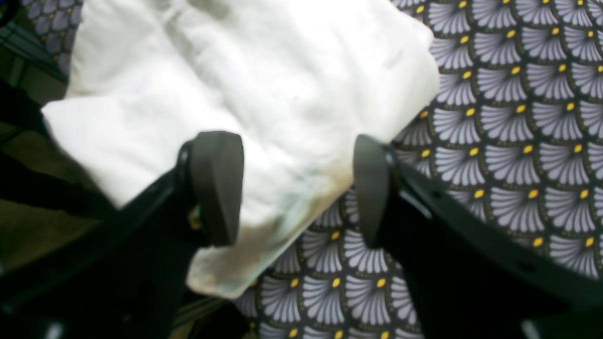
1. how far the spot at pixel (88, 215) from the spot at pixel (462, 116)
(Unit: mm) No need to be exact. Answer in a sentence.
The straight-line distance between the spot at pixel (88, 215) and the spot at pixel (462, 116) is 1354 millimeters.
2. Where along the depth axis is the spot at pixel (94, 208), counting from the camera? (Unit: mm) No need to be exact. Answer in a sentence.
The depth at the spot at pixel (94, 208) is 1104 millimeters.
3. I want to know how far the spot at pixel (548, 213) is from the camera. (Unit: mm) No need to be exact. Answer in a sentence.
Measured from the camera, the spot at pixel (548, 213) is 156 millimeters away.
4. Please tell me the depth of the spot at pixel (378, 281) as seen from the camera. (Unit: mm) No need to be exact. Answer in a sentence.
The spot at pixel (378, 281) sits 164 millimeters from the camera.
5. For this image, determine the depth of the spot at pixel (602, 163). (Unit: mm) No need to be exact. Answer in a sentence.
The distance between the lens and the spot at pixel (602, 163) is 157 millimeters.
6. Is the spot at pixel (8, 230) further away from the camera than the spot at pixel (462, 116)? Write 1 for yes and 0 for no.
1
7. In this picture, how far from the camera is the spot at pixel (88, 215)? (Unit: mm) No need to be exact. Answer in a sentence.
The spot at pixel (88, 215) is at a depth of 1093 millimeters.
